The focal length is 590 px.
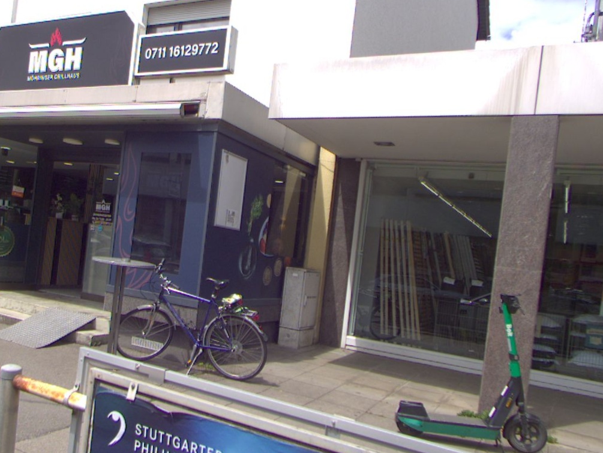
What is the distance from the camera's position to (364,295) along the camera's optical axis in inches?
386

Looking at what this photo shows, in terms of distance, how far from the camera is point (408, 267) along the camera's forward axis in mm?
9652

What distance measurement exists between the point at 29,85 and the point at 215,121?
10.6ft

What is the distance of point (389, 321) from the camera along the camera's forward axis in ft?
31.6

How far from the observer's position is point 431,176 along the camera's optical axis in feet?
31.3

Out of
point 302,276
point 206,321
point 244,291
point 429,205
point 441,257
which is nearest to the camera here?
point 206,321

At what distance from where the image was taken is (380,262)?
9.94m

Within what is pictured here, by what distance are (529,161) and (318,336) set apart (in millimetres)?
4330

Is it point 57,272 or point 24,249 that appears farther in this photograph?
point 57,272

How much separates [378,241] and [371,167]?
116 cm

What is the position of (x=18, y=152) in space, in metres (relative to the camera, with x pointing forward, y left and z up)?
(10.44, 5.26, 1.35)

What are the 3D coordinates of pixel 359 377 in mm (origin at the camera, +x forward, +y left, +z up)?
(7308, -681, -1759)

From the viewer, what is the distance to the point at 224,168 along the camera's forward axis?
22.8 ft

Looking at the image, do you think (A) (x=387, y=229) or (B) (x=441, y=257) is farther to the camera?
(B) (x=441, y=257)

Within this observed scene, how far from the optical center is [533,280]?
590 cm

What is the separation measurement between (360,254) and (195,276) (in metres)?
3.32

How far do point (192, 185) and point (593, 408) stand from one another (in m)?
5.23

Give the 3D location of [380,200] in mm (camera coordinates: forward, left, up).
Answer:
(9839, -1215, 388)

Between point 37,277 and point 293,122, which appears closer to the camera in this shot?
point 293,122

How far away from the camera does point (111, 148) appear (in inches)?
342

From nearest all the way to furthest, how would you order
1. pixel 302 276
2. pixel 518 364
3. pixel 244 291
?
pixel 518 364
pixel 244 291
pixel 302 276

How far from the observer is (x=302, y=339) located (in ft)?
28.6

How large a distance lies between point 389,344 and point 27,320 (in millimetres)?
5156
